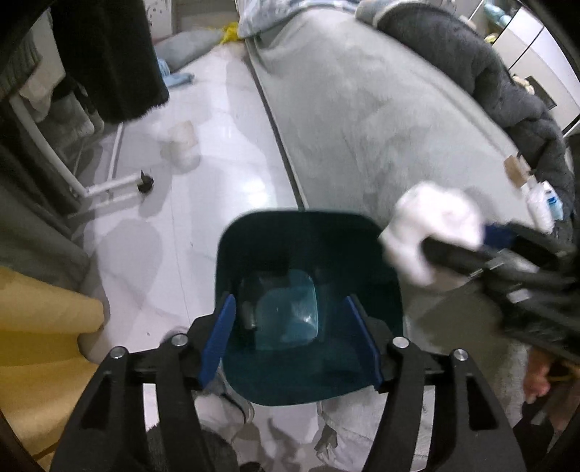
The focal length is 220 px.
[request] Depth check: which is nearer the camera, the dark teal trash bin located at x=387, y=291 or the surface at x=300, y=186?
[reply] Should be the dark teal trash bin located at x=387, y=291.
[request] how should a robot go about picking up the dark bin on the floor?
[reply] pinch its rim gently from the side and lift it slowly, keeping it upright so nothing inside spills.
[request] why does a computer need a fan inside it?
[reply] it blows hot air away from parts like the processor so they don't overheat.
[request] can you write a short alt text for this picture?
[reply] a gripper hovers over a dark open bin beside a bed while another black gripper holds a crumpled white item nearby.
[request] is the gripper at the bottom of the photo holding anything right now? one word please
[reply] no
